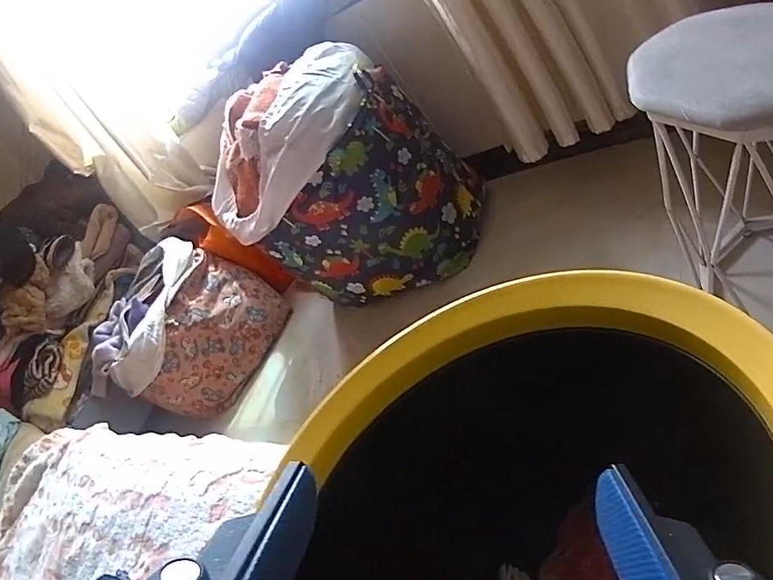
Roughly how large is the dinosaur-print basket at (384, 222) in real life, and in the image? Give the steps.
Physical span ≈ 49.1 cm
Opposite edges: (336, 302), (433, 130)
Span in pixels = √((433 - 336)² + (302 - 130)²) = 197 px
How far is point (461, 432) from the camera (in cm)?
29.0
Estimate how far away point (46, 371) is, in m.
1.29
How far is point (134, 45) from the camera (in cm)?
132.1
